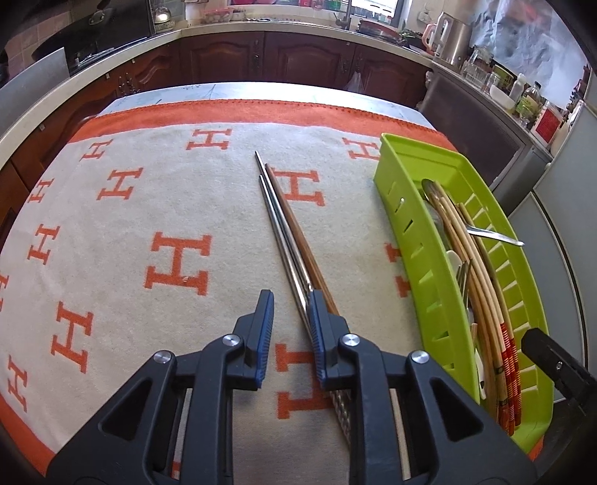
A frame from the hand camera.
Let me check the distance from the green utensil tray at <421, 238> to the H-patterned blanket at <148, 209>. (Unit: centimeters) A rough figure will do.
Looks like 21 centimeters.
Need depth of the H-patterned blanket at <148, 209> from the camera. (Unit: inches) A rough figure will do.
6 inches or so.
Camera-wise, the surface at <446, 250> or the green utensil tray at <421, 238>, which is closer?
It's the green utensil tray at <421, 238>.
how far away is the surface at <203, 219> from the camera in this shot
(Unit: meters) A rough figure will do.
Maybe 0.16 meters.
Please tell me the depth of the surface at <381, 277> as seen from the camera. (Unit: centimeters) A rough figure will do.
About 15 centimeters from the camera.
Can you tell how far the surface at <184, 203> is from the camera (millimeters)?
Estimated at 169 millimeters.
